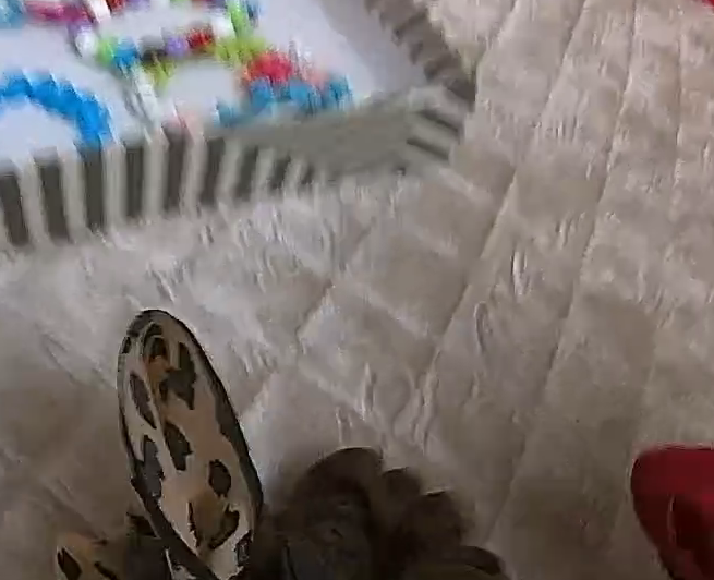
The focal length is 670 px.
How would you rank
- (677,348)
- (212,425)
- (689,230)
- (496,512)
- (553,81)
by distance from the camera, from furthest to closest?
(553,81), (689,230), (677,348), (496,512), (212,425)

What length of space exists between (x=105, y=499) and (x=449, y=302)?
0.115 metres

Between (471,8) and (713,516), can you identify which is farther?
(471,8)

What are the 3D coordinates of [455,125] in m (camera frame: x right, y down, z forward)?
(0.033, -0.054, 0.216)

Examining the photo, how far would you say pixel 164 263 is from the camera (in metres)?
0.183

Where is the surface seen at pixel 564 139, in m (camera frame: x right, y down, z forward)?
(0.089, -0.065, 0.272)

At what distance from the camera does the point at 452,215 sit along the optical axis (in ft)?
0.739

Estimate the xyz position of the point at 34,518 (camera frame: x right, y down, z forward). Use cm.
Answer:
(-7.2, 5.1, 13.3)

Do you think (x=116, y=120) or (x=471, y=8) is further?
(x=471, y=8)

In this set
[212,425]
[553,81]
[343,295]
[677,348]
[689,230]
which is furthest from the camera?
[553,81]

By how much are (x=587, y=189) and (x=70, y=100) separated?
0.631 ft

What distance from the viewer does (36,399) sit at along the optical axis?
0.150 meters

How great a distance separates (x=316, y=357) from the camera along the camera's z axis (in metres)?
0.179

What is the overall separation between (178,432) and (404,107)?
0.431ft

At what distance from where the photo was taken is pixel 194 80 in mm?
225

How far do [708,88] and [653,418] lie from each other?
0.841ft

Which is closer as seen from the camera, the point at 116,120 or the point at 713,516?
the point at 713,516

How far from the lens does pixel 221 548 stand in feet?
0.317

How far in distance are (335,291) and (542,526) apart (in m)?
0.087

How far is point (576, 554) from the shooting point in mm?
165

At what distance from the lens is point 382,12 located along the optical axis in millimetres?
244

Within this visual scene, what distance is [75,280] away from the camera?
0.172 m

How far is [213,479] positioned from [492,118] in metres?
0.209
